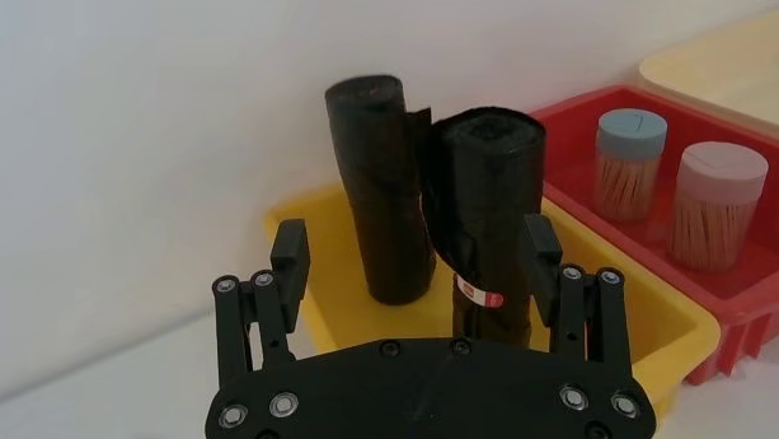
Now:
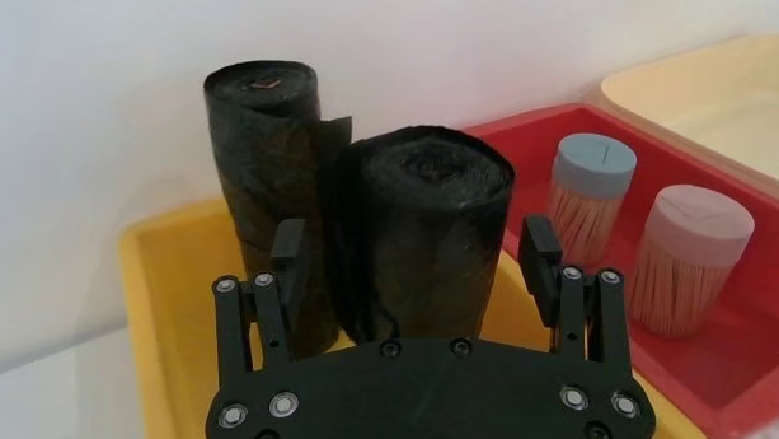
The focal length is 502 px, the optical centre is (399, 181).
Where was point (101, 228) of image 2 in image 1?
[246, 213]
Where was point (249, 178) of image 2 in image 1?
[360, 159]
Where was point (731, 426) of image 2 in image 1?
[738, 309]
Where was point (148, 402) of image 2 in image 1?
[307, 316]
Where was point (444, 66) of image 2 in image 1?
[494, 65]
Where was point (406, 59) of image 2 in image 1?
[463, 63]
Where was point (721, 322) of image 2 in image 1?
[756, 257]
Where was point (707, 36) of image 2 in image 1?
[741, 9]
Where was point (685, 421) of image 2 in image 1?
[698, 307]
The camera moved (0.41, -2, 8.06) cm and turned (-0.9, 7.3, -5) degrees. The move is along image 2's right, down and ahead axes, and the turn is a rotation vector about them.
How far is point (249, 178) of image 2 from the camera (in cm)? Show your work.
Match in image 1: (360, 159)
Lens distortion: small
Corrected for the turn = (360, 159) rotated by (0.9, -7.3, 5) degrees = (297, 144)
Parallax in x = 297 - 249 = 48 px
Pixels from centre = 297 - 399 = -102 px
Depth = (focal length * move right - pixels from centre * move ahead) / parallax = (502 * 0.41 - (-102) * 8.06) / 48 = (205.82 - (-822.12)) / 48 = 1027.94 / 48 = 21.4 cm
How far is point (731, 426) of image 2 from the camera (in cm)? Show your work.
Match in image 1: (738, 309)
Lens distortion: small
Corrected for the turn = (738, 309) rotated by (0.9, -7.3, 5) degrees = (640, 316)
Parallax in y = 316 - 426 = -110 px
Pixels from centre = 316 - 181 = 135 px
Depth = (focal length * move down - pixels from centre * move ahead) / parallax = (502 * (-2) - 135 * 8.06) / (-110) = (-1004 - 1088.1) / (-110) = -2092.1 / (-110) = 19.0 cm
